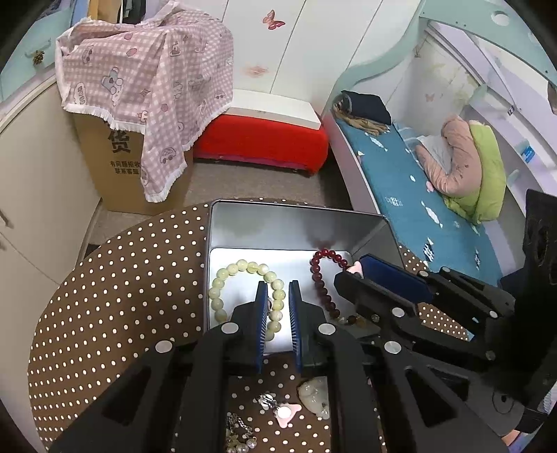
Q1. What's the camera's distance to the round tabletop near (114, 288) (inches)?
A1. 5.5

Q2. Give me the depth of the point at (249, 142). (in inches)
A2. 43.4

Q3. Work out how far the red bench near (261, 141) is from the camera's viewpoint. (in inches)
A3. 43.6

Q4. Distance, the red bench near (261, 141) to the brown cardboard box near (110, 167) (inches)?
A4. 30.9

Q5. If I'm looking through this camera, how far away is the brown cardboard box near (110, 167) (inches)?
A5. 26.3

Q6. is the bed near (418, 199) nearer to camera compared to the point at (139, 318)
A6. no

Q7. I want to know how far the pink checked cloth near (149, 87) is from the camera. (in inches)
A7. 16.2

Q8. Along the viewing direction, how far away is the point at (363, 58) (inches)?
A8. 36.9

